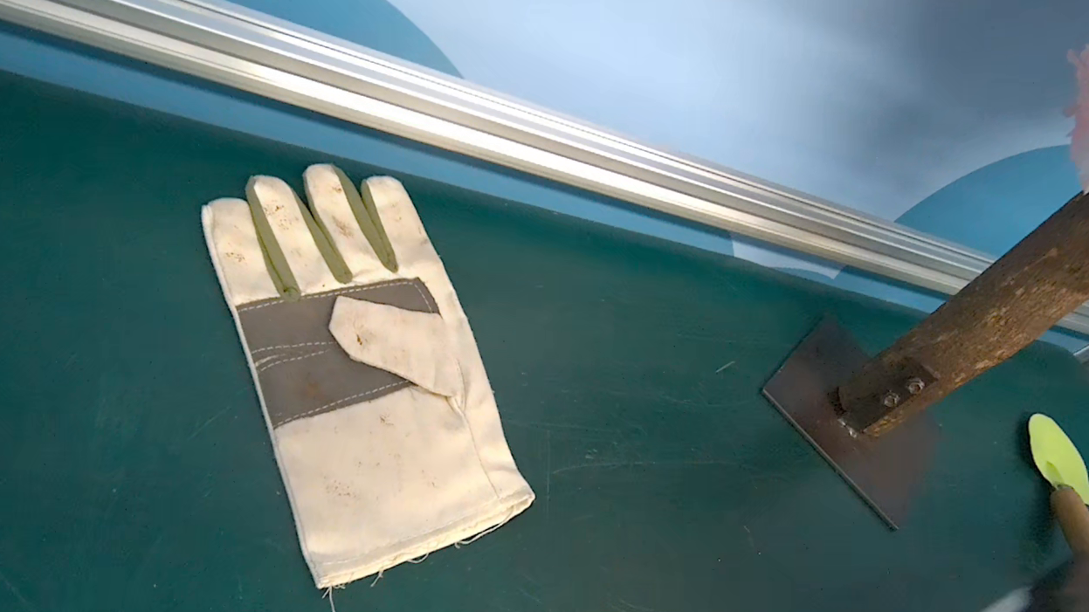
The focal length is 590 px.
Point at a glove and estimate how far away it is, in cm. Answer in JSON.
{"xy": [401, 479], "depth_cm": 31.7}
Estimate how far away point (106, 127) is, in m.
0.36
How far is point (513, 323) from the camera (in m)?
0.40
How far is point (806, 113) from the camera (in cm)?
42.4
